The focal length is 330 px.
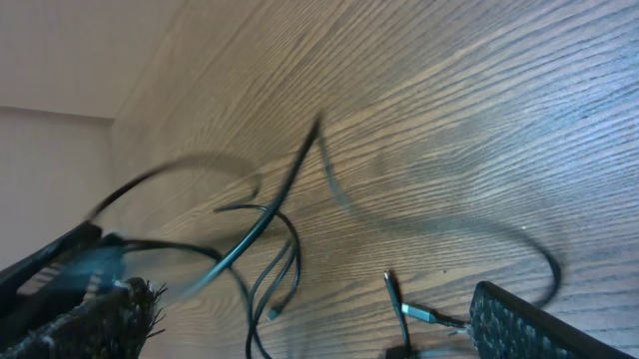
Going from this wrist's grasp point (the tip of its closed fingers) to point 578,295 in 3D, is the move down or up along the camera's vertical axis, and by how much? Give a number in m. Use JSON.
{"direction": "down", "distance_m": 0.040}

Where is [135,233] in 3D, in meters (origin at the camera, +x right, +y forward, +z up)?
(-0.466, 0.827, -0.144)

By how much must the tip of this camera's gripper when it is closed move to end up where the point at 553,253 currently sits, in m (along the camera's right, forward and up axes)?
(0.157, 0.117, -0.016)

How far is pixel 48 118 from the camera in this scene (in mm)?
887

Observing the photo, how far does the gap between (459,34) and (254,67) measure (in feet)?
0.918

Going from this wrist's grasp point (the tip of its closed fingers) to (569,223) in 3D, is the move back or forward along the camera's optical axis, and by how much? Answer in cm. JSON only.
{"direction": "forward", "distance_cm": 11.1}

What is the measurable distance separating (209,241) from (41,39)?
0.517m

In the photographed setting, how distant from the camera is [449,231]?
260mm

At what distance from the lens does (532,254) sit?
0.221 meters

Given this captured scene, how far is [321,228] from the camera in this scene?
360 mm

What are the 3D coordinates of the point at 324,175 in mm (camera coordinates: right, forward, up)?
(9, 354, 3)

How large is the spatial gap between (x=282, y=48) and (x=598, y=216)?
1.148 feet

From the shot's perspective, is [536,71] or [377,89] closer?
[536,71]

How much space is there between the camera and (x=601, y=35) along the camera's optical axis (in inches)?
7.62

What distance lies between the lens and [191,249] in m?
0.594

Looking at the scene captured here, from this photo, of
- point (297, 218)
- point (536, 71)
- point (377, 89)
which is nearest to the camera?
point (536, 71)

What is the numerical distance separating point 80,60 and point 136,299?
2.674 feet

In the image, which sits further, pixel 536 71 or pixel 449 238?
pixel 449 238

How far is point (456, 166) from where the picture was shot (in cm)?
25.5

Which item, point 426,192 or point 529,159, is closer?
point 529,159

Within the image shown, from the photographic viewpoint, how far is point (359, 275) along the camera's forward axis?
0.324 meters

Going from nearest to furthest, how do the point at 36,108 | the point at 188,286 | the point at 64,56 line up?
1. the point at 188,286
2. the point at 64,56
3. the point at 36,108

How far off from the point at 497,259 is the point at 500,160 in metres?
0.073

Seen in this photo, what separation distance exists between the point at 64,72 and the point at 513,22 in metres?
0.869

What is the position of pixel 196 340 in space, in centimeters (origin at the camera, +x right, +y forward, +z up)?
(-22.0, 58.9, -29.8)

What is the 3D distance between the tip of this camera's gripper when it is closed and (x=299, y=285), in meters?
0.310

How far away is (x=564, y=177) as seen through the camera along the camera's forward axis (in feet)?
0.680
